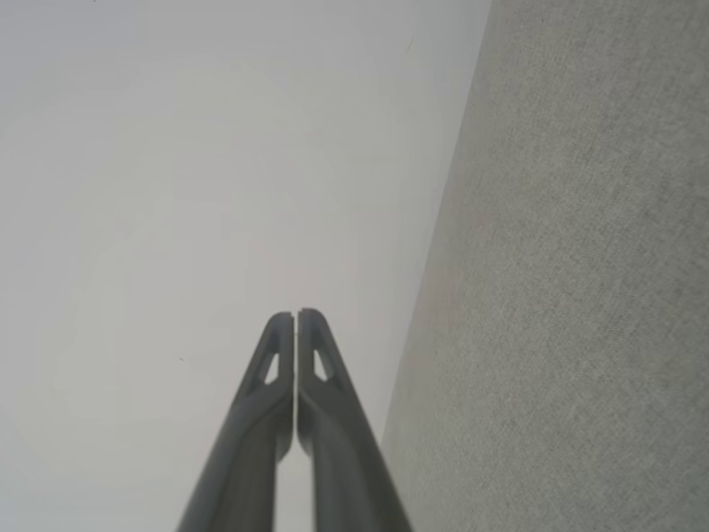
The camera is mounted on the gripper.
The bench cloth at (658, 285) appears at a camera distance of 17.7 centimeters.
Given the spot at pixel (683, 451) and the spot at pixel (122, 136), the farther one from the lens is the spot at pixel (122, 136).
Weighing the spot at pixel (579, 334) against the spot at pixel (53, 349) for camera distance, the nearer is the spot at pixel (579, 334).
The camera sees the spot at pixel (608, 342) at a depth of 20.0 centimeters.
